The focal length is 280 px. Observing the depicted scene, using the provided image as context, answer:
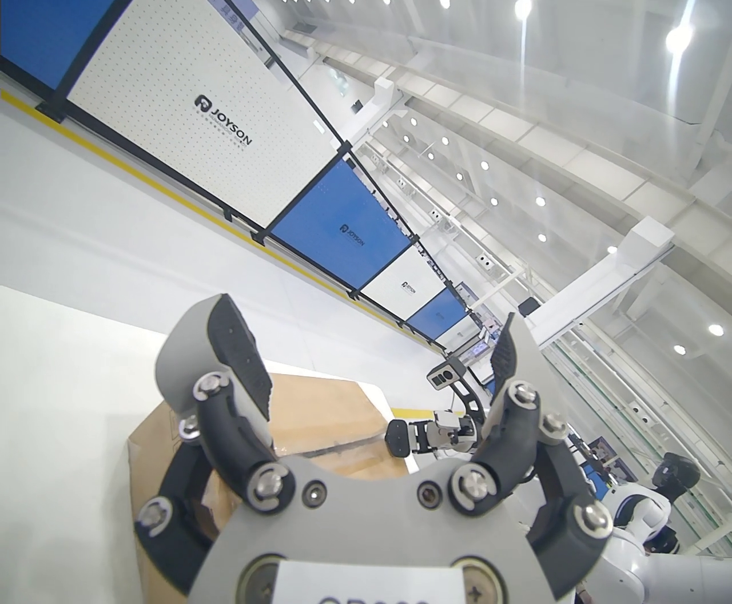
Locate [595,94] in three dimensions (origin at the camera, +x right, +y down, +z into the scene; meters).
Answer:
(3.622, -3.397, 4.106)

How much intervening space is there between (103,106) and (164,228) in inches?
32.79

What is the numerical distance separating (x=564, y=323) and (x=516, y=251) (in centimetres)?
225.0

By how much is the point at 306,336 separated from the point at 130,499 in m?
1.85

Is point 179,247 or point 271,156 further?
point 271,156

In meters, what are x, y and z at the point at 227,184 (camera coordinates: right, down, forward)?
(-1.119, -0.899, 2.045)

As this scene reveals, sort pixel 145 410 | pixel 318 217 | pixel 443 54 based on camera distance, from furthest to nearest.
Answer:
pixel 443 54 → pixel 318 217 → pixel 145 410

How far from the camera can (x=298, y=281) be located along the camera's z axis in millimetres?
2598

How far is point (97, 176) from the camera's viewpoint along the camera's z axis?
1408 millimetres

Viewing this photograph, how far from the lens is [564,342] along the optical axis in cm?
658.0

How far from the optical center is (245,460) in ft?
0.21

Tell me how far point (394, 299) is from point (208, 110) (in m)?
2.94

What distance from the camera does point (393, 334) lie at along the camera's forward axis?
3936 millimetres

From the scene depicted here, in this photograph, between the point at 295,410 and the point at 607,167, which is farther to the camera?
the point at 607,167

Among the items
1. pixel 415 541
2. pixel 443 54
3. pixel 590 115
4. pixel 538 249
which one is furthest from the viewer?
pixel 538 249

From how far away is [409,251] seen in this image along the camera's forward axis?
340.0cm

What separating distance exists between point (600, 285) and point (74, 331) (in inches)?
256.59

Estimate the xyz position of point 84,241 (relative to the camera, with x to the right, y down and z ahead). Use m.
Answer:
(-1.270, -0.263, 1.120)

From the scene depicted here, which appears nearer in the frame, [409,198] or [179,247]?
[179,247]

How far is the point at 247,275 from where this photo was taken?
1995 mm

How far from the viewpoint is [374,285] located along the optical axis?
3.61m

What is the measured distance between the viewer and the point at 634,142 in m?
4.16

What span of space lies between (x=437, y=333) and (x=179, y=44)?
4889 mm
